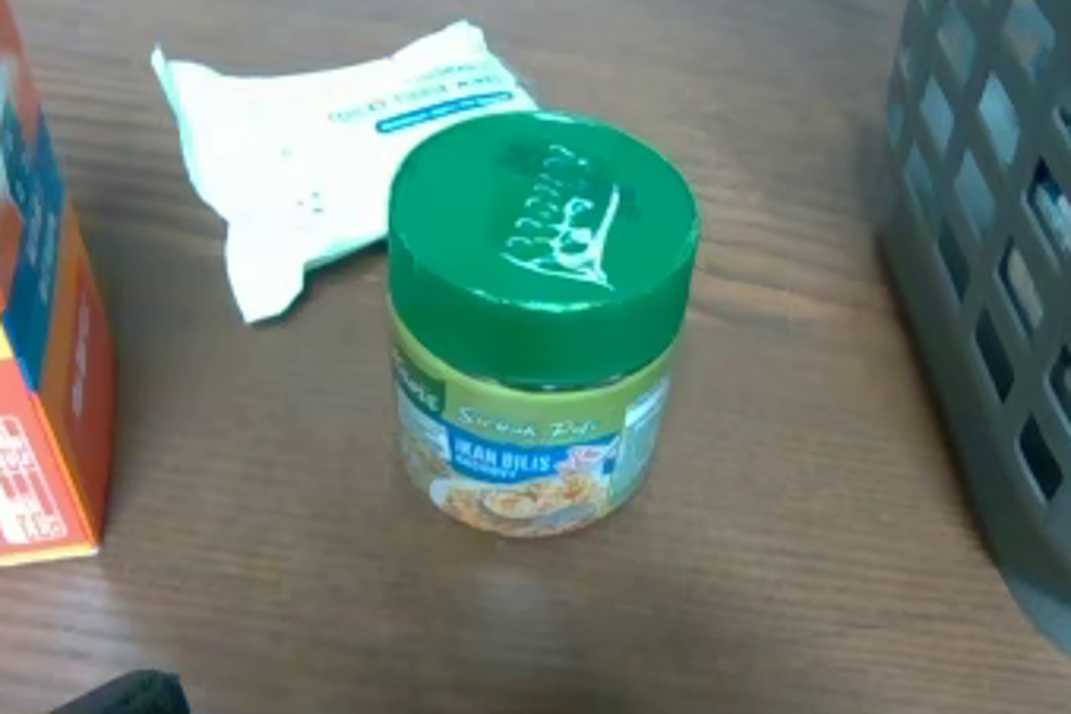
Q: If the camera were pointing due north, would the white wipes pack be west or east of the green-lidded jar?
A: West
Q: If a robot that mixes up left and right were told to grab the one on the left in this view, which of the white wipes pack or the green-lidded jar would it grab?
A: The green-lidded jar
